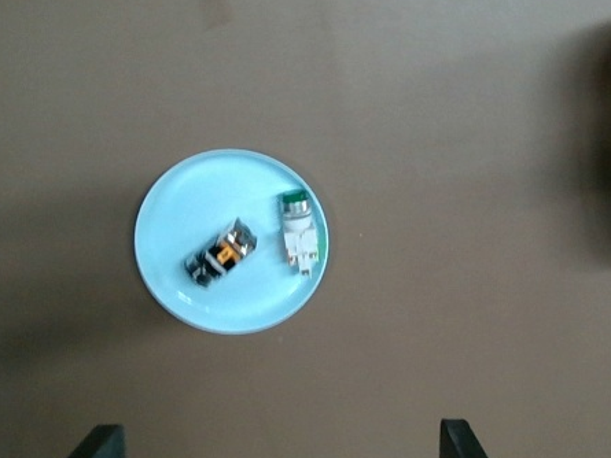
Q1. how much left or right till im lined up with the light blue plate near (213, 188)
Report lengths in cm.
A1. 9.2 left

Q2. How much reach is still needed along the approach axis to get level with the small white-and-green component near (298, 226)? Report lengths in cm.
A2. 34.0

Q3. which way in the cam pic up or down so the jaws face the small white-and-green component near (298, 226)
A3. up

Q4. How much more must the gripper move forward for its fingers to be level with the light blue plate near (213, 188)? Report lengths in cm.
A4. 35.2

